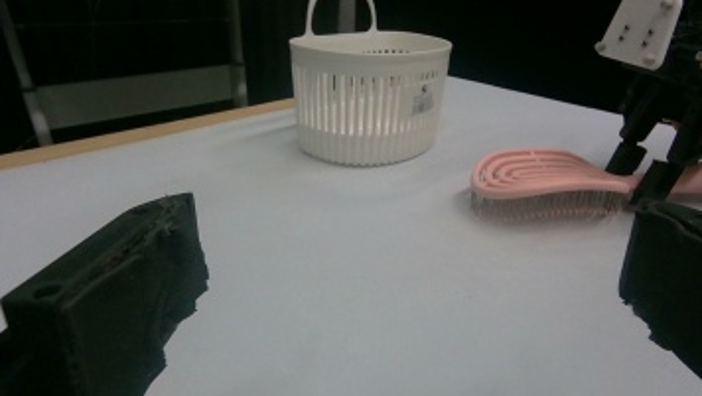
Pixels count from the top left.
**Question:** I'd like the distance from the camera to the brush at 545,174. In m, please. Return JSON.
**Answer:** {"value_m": 0.323}

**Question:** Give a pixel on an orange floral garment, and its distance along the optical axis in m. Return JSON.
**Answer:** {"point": null, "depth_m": null}

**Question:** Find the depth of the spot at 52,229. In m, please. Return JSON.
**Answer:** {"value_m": 0.291}

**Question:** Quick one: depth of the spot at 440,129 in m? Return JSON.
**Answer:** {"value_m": 0.494}

